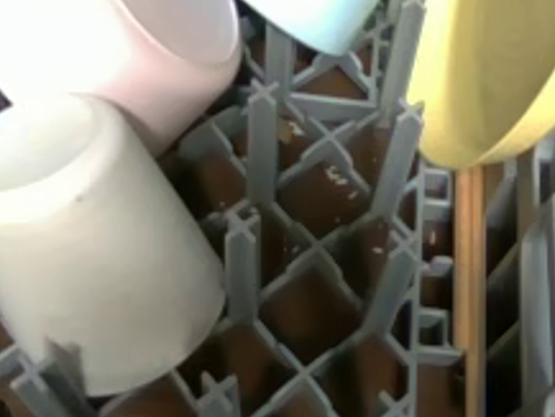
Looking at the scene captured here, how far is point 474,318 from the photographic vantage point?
0.338 metres

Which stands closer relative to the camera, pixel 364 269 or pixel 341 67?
pixel 364 269

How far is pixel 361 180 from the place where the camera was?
37.3 cm

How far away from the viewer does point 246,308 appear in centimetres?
33.2

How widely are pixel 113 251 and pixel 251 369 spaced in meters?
0.102

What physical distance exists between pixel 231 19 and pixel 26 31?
8.7 centimetres

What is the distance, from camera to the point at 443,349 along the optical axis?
0.338 meters

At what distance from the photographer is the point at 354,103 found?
1.276ft

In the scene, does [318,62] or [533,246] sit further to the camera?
[318,62]

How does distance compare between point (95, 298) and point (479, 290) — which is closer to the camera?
point (95, 298)

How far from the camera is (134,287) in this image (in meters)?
0.277

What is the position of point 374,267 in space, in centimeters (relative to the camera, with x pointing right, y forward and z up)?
(4.4, 36.9, -2.6)

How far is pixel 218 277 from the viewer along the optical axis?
313 millimetres

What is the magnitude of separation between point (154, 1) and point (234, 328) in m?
0.136

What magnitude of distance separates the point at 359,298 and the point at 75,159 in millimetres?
152

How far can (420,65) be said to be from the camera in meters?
0.386

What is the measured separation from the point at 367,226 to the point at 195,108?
94 mm

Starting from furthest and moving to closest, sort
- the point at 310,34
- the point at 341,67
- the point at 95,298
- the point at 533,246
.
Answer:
the point at 341,67 → the point at 310,34 → the point at 533,246 → the point at 95,298

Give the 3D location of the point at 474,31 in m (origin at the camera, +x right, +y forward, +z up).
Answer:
(0.093, 0.379, 0.083)

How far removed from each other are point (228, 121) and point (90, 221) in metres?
0.136

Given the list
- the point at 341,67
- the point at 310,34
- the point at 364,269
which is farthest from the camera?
the point at 341,67

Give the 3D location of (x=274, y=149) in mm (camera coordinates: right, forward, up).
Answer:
(0, 327, 23)

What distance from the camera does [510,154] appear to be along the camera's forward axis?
0.290 metres
